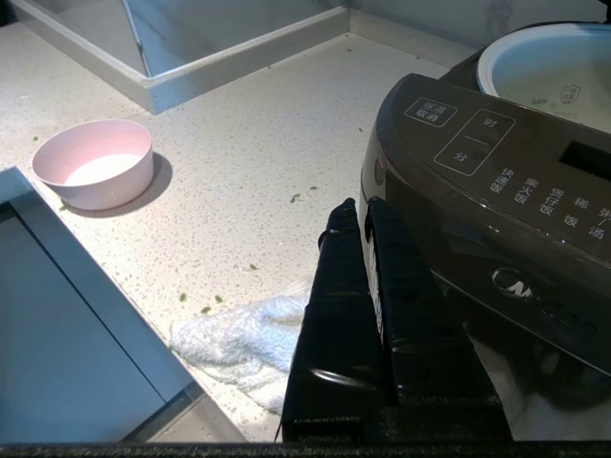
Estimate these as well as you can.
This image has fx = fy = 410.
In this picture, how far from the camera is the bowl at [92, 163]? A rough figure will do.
Roughly 478 millimetres.
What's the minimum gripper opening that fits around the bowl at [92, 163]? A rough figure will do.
115 millimetres wide.
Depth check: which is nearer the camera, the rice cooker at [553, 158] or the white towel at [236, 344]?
It's the rice cooker.
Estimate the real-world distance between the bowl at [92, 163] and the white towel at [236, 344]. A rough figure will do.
My estimate is 323 millimetres.
